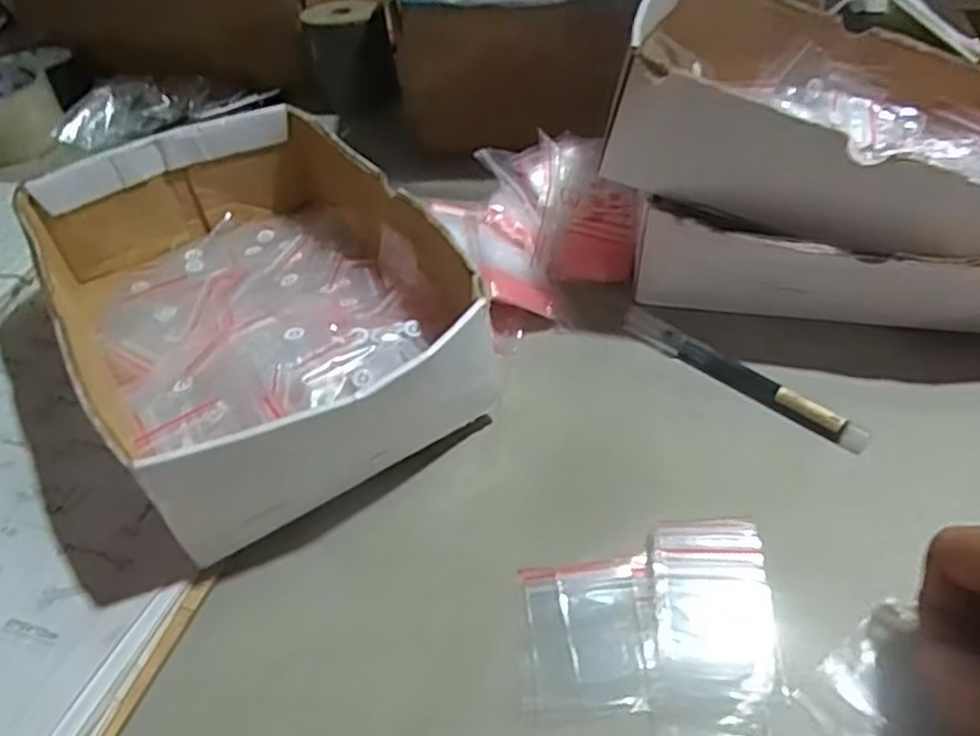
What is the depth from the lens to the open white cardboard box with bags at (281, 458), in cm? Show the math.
Edges: (150, 136), (345, 492)
Actual size parallel to the image plane ≈ 20.7 cm
Size in the image = sqrt((345 - 150)^2 + (492 - 136)^2) = 406 px
Focal length ≈ 720 px
Distance = focal length * actual size / size in the image = 720 * 20.7 / 406 = 36.7 cm
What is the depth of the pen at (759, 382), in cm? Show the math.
Edges: (625, 317), (866, 446)
Actual size parallel to the image plane ≈ 14.1 cm
Size in the image = sqrt((866 - 625)^2 + (446 - 317)^2) = 273 px
Distance = focal length * actual size / size in the image = 720 * 14.1 / 273 = 37.2 cm
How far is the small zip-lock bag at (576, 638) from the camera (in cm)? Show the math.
Edges: (582, 562), (582, 718)
Actual size parallel to the image plane ≈ 5.9 cm
Size in the image = 718 - 562 = 156 px
Distance = focal length * actual size / size in the image = 720 * 5.9 / 156 = 27.2 cm
